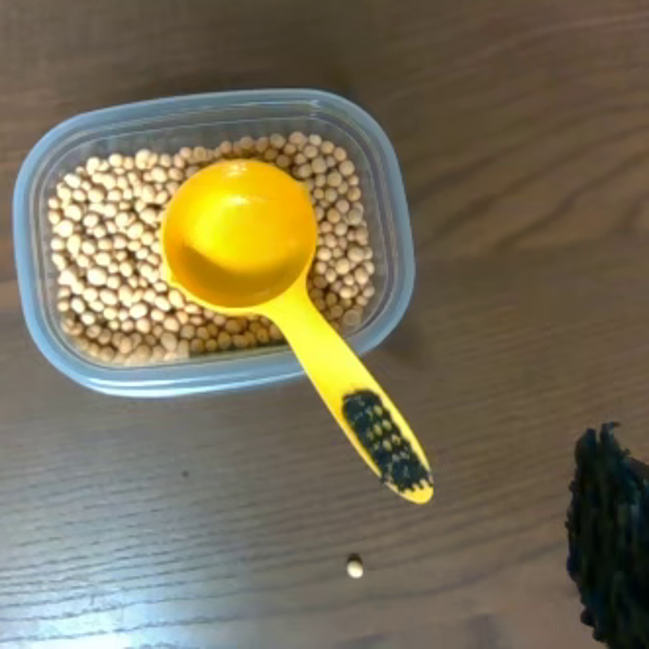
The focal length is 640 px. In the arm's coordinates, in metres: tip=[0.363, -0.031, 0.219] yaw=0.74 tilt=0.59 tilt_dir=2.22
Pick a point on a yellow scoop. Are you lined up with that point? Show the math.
Yellow scoop: at (240, 220)
Going straight down, the gripper lands at: (204, 434)
Gap right in the picture: about 0.012 m
Gap up in the picture: about 0.092 m
Picture right, in the arm's axes = (cos(yaw), sin(yaw)) = (cos(0.74), sin(0.74)) = (0.738, 0.674)
Picture up, in the arm's axes = (-sin(yaw), cos(yaw)) = (-0.674, 0.738)
Move = gap right * picture right + gap up * picture up = 0.012 * (0.738, 0.674) + 0.092 * (-0.674, 0.738) = (-0.053, 0.076) m
Target = tip + move = (0.363, -0.031) + (-0.053, 0.076) = (0.310, 0.045) m
Length of the move = sqrt((-0.053)^2 + 0.076^2) = 0.093 m
Lined up (within 0.02 m)? 0.093 >= 0.02, so no
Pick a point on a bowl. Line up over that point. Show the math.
Bowl: at (191, 120)
Going straight down, the gripper lands at: (204, 434)
Gap right in the picture: about -0.009 m
Gap up in the picture: about 0.134 m
Picture right, in the arm's axes = (cos(yaw), sin(yaw)) = (cos(0.74), sin(0.74)) = (0.738, 0.674)
Picture up, in the arm's axes = (-sin(yaw), cos(yaw)) = (-0.674, 0.738)
Move = gap right * picture right + gap up * picture up = -0.009 * (0.738, 0.674) + 0.134 * (-0.674, 0.738) = (-0.097, 0.093) m
Target = tip + move = (0.363, -0.031) + (-0.097, 0.093) = (0.266, 0.062) m
Length of the move = sqrt((-0.097)^2 + 0.093^2) = 0.134 m
Lined up before the move (within 0.02 m)? 0.134 >= 0.02, so no
